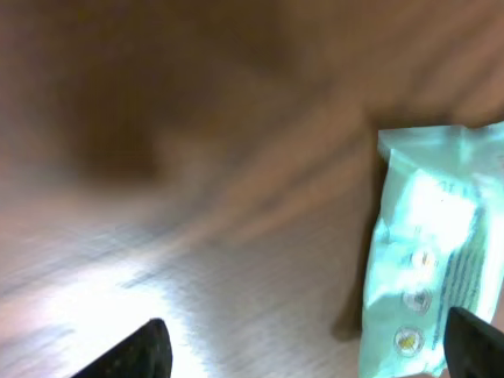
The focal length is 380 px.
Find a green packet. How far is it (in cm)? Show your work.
Location: (442, 239)
Opposite edges: (430, 374), (454, 126)
Size in the image = √((454 − 430)² + (374 − 126)²) = 249 px
True size ≈ 12.1 cm
Distance = focal length × true size ÷ size in the image = 380 × 12.1 ÷ 249 = 18.5 cm
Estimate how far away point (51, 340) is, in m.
0.144
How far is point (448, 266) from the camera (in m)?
0.171
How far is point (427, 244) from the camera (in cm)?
16.8
